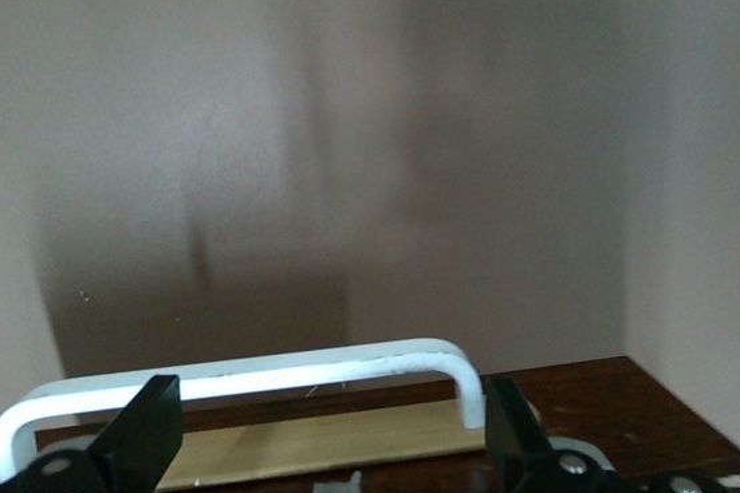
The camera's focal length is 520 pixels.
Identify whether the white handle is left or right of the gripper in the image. left
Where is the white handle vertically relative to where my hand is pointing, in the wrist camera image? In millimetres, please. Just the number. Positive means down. 25
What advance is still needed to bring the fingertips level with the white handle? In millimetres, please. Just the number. 9
